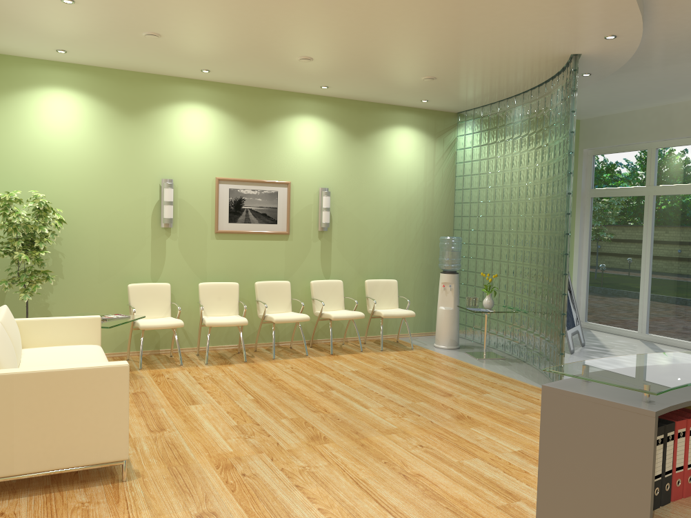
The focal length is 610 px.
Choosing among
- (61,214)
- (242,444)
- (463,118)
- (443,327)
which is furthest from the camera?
(463,118)

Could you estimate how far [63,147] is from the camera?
683cm

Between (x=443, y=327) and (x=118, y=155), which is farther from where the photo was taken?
(x=443, y=327)

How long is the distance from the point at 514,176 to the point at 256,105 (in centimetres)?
344

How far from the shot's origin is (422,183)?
354 inches

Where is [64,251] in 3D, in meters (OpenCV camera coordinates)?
(-3.18, -0.09, 6.91)

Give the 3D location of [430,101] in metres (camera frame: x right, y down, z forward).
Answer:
(1.17, -2.16, 8.40)

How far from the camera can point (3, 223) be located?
6015mm

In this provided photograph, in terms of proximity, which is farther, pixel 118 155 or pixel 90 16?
pixel 118 155

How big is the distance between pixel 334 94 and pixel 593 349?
16.3 feet

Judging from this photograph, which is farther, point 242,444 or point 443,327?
point 443,327

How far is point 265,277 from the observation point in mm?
7991

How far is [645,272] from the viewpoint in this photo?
30.6ft

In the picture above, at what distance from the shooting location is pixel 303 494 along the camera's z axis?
3.71 m

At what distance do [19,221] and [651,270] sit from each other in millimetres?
8560

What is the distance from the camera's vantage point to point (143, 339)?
22.1 feet

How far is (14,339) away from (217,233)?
3.37m

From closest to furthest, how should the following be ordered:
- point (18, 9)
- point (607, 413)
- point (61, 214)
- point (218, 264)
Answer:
point (607, 413) < point (18, 9) < point (61, 214) < point (218, 264)

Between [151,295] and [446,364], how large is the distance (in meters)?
3.59

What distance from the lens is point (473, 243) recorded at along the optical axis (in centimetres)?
881

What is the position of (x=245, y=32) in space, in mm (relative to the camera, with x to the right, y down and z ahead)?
(-903, -2055, 5531)

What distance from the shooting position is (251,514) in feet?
11.3

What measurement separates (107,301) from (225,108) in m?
2.74
